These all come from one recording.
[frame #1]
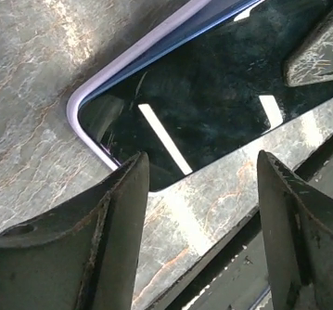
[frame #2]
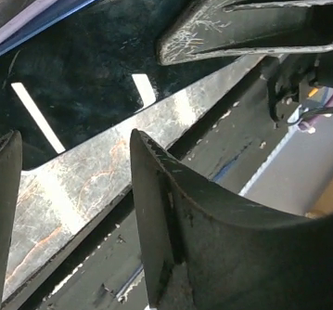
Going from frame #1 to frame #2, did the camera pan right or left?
right

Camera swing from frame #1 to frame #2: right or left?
right

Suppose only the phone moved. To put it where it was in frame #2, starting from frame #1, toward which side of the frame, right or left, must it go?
left

